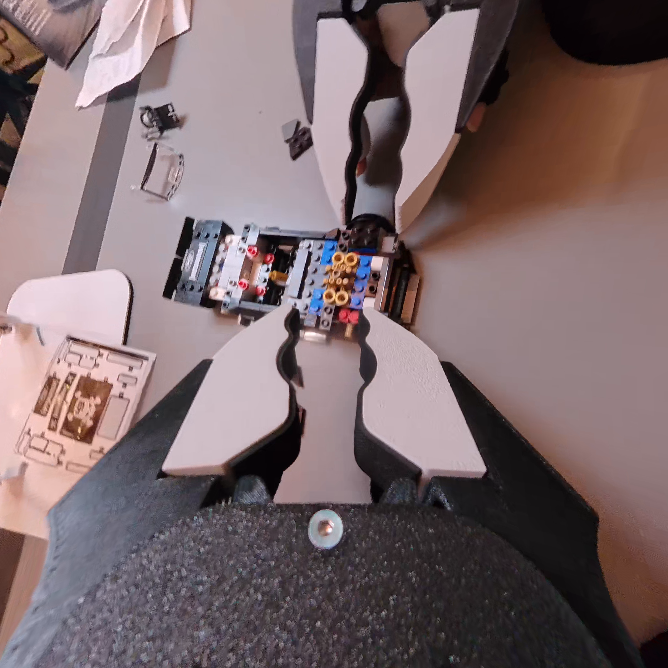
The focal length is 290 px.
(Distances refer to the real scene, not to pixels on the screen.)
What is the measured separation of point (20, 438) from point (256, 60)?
1.268 feet

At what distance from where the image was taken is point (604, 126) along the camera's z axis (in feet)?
0.549

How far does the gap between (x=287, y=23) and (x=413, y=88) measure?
8.84 inches

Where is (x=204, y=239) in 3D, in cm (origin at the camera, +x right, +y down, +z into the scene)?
(-9.5, -6.9, 20.9)

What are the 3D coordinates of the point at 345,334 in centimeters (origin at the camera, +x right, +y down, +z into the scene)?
(0.7, 0.0, 18.1)

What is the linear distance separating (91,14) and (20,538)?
22.59 inches

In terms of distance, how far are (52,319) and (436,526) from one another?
0.371 metres

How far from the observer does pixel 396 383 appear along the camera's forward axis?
0.280ft

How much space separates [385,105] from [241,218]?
0.456ft

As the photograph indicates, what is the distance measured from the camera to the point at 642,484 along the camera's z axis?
0.138 meters

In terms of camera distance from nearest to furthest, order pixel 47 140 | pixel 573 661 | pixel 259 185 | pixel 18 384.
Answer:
pixel 573 661 < pixel 259 185 < pixel 18 384 < pixel 47 140

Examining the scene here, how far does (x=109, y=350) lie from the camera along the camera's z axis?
9.30 inches

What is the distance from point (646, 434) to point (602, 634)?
5.80 inches

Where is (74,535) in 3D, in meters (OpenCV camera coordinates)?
(-0.046, 0.035, 0.051)

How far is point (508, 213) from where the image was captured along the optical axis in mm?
175

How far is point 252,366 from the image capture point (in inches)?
3.54

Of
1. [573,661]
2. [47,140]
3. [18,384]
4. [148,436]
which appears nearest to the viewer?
[573,661]

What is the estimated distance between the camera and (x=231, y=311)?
0.196 meters

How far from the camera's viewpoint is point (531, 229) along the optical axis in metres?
0.170

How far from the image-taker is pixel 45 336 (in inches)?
10.81

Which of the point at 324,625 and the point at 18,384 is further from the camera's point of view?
the point at 18,384

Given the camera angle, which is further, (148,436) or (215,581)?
(148,436)
